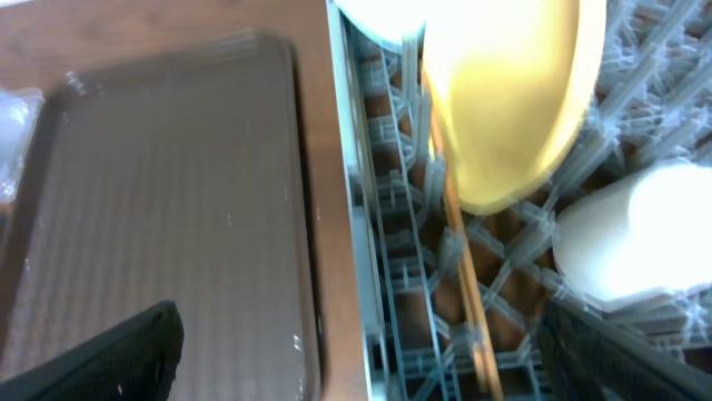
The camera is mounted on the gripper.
> How much does the wrist need to advance for the fingertips to be even with the brown serving tray at pixel 156,191? Roughly is fine.
0.25 m.
> Identify whether the brown serving tray at pixel 156,191 is left or right of the gripper in the image.
Left.
